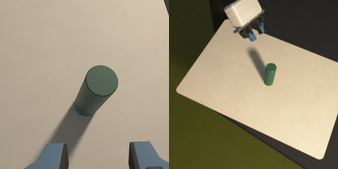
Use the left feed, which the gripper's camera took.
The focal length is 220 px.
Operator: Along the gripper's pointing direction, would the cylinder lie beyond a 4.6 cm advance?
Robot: yes
